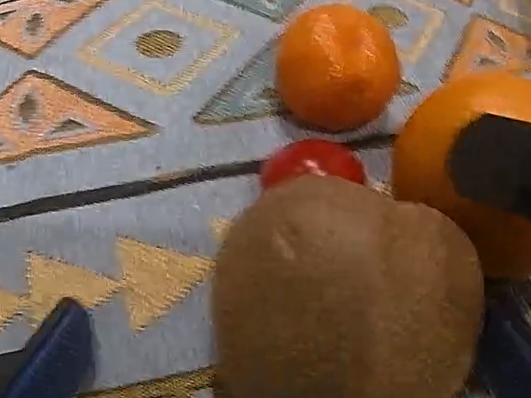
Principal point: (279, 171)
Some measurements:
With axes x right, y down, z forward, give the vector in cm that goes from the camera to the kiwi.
1.0, 2.2, 8.5

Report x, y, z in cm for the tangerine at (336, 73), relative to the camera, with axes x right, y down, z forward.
1.6, -2.7, 15.8

